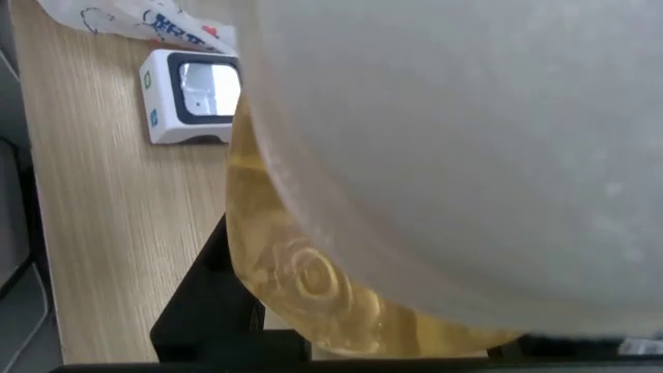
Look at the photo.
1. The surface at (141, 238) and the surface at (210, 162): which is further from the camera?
The surface at (210, 162).
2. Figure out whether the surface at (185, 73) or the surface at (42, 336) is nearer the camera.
The surface at (185, 73).
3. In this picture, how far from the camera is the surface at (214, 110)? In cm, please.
38.7 cm.
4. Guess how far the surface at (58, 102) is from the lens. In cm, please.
34.6 cm.
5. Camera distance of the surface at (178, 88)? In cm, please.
36.8 cm.
